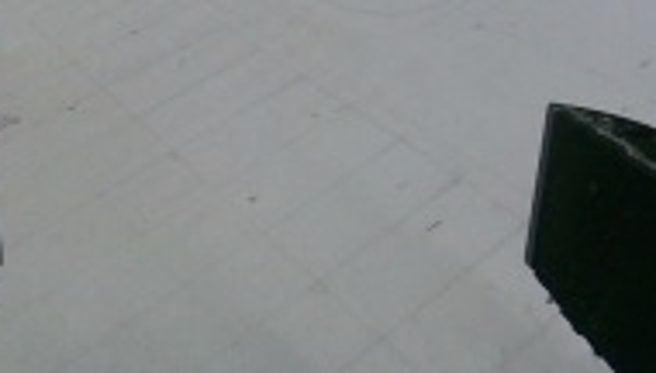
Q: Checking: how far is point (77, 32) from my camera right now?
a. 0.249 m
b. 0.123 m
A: a
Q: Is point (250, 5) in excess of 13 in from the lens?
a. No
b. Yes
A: a
